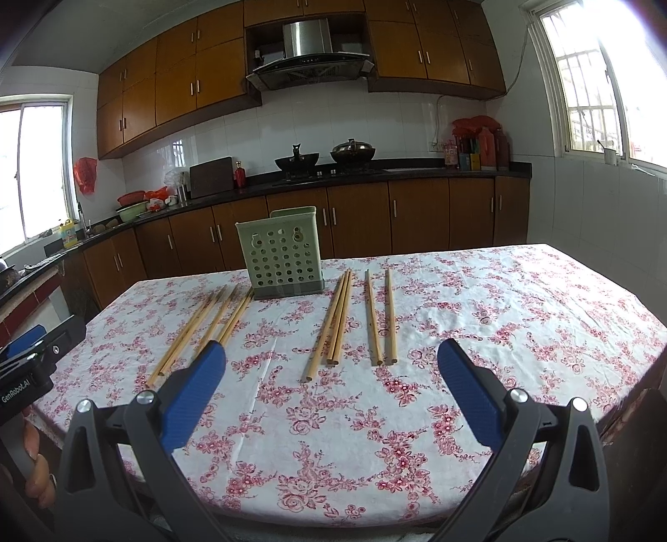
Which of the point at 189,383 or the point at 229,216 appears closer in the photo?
the point at 189,383

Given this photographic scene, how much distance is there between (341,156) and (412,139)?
72.8cm

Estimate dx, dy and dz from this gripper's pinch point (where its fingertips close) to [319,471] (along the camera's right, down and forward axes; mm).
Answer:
(-12, 123, 30)

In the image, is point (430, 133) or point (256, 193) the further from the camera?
point (430, 133)

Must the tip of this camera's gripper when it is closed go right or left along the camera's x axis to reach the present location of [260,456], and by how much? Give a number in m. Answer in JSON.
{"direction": "left", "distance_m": 0.063}

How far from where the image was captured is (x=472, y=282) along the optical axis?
418mm

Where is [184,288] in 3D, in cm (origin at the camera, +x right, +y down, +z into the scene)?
(-34.3, 3.7, 52.0)

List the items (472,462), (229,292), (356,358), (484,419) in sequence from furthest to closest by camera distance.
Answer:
(229,292), (356,358), (472,462), (484,419)

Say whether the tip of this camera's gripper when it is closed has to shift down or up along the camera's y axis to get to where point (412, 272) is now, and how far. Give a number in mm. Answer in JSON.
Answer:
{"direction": "up", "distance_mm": 37}

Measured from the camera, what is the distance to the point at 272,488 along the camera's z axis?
14.5 cm

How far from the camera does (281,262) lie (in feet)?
1.386

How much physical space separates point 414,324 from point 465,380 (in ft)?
0.849

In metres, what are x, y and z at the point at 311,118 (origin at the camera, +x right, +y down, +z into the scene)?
(-0.173, -1.236, 1.794)

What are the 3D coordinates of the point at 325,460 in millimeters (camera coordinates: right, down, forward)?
(-6, 155, 170)

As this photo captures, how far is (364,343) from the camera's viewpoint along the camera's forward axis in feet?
1.013

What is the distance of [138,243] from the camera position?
157.6cm

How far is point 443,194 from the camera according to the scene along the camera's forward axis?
4.898 feet

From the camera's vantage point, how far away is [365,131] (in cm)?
183.9

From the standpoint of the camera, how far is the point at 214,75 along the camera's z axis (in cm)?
129.8

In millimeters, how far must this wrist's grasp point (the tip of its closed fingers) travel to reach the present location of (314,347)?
194

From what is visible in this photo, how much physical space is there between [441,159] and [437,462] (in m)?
2.253

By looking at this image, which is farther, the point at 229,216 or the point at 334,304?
the point at 229,216

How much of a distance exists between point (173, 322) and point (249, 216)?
4.105 ft

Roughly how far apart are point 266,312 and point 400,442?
291 mm

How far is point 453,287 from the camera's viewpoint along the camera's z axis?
0.415 meters

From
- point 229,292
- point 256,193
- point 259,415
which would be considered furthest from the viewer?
point 256,193

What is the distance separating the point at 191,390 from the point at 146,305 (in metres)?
0.524
